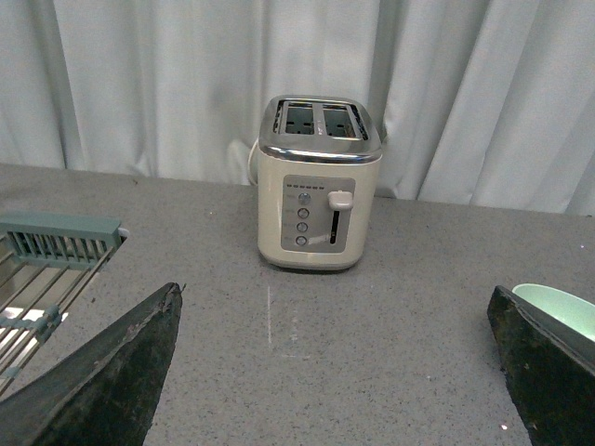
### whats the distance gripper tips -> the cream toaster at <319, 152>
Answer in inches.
13.2

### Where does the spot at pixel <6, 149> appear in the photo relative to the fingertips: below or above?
above

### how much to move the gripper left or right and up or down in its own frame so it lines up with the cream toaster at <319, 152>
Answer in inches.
right 0.6; down 2.7

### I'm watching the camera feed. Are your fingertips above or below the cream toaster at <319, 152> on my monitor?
below

